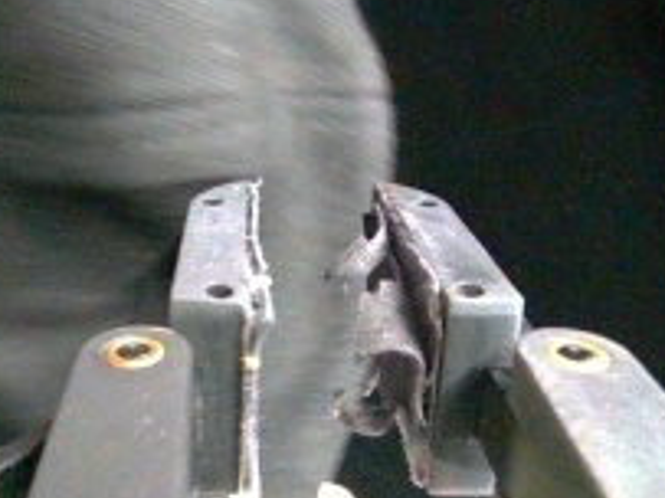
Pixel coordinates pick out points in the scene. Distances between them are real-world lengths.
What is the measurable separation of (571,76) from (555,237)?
24.6 centimetres

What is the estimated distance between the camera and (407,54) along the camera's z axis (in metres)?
1.144

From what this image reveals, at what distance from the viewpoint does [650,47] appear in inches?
40.55

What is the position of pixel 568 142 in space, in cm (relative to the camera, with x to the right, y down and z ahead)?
(35.0, -16.1, 110.5)

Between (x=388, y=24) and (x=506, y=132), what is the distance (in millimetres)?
253

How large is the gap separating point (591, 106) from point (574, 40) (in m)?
0.099

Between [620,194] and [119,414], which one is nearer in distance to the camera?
[119,414]

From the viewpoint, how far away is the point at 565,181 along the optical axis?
112.1 cm

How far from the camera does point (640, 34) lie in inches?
40.52

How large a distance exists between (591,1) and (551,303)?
459mm

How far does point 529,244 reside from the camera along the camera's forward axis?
116.3cm

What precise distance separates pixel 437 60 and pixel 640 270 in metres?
0.439

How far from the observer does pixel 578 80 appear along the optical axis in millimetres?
1074

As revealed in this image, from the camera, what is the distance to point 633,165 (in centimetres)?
108.1

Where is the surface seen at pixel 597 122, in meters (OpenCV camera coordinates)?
(0.385, -0.187, 1.083)

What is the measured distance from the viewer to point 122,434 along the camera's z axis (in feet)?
0.202

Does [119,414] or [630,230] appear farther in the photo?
[630,230]

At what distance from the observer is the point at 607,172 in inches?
43.19

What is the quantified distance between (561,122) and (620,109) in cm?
8.1

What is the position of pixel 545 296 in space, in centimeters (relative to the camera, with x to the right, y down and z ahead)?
(33.3, 7.3, 117.7)
